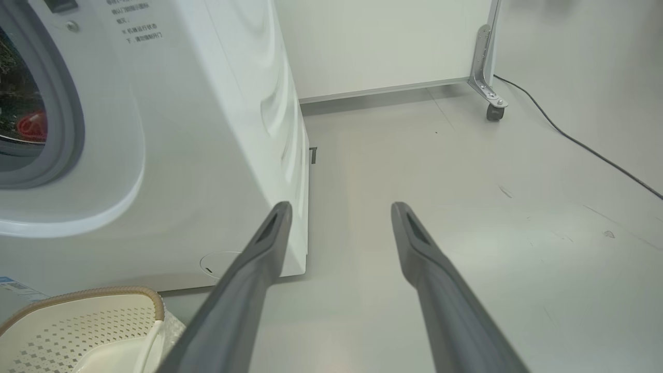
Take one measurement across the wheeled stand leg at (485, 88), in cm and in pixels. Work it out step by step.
Actual span: about 24.3 cm
Endpoints: (476, 42), (493, 121)
Apparent span = sqrt((493 - 476)^2 + (121 - 42)^2) = 81 px
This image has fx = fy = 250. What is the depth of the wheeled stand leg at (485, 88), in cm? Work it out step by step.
Depth = focal length * actual span / apparent span = 250 * 24.3 / 81 = 75.0 cm
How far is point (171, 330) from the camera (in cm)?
33.5
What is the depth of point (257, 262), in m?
0.083
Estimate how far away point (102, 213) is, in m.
0.326
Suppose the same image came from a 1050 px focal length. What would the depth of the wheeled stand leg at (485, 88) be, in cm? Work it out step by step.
Depth = focal length * actual span / apparent span = 1050 * 24.3 / 81 = 315.0 cm
